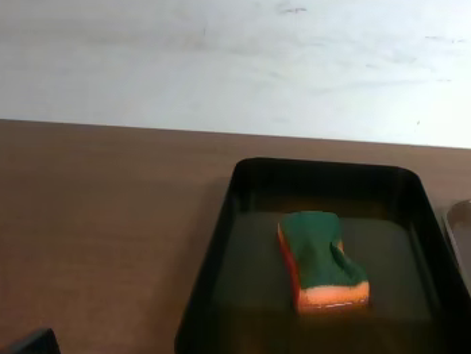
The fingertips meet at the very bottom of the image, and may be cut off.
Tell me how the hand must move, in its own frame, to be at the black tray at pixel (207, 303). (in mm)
55 mm to the left, 147 mm down, 190 mm forward.
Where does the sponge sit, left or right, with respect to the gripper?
Right.
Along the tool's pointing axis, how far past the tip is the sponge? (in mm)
215 mm.
